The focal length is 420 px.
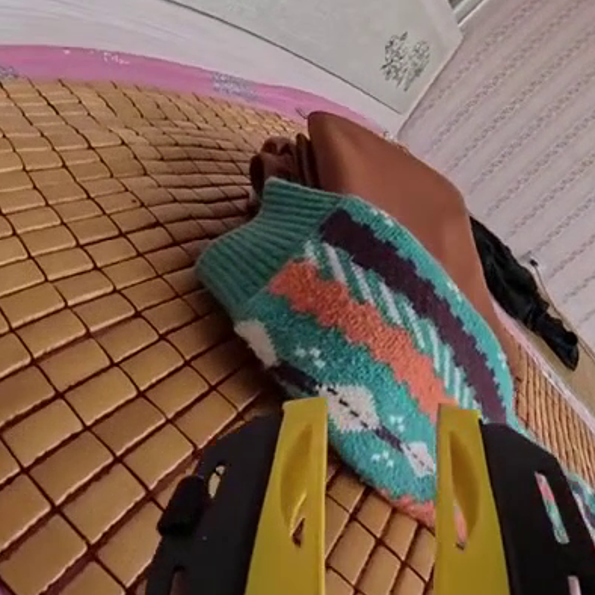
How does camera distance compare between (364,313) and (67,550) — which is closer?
(67,550)

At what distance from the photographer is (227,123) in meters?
0.578

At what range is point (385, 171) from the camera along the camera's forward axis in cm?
38.8

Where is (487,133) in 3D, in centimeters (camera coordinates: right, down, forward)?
(69.9, -67.5, 152.6)

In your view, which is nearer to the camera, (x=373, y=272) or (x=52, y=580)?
(x=52, y=580)

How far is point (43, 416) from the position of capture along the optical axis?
0.571 feet

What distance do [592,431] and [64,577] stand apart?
895 millimetres

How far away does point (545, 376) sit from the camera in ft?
2.314

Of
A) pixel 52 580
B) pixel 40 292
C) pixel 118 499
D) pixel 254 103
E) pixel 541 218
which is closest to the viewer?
pixel 52 580

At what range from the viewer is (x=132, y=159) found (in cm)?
37.5

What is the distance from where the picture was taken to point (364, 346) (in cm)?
23.8

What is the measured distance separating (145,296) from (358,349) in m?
0.137

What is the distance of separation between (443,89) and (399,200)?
4.883 ft

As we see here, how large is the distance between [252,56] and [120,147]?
19.77 inches

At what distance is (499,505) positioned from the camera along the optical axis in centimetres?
7.3

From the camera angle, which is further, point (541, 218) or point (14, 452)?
point (541, 218)

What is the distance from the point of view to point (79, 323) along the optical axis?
0.223 meters

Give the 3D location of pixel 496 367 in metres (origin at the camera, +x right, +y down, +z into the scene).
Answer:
(0.152, 0.050, 0.299)

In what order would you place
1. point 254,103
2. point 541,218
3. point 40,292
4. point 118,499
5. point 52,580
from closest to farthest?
point 52,580 < point 118,499 < point 40,292 < point 254,103 < point 541,218

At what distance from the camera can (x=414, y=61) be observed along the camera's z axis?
4.275 feet

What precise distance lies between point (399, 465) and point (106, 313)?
197 mm

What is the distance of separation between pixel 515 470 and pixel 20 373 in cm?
20.9

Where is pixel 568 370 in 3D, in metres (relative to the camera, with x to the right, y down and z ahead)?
(0.664, 0.157, 0.894)
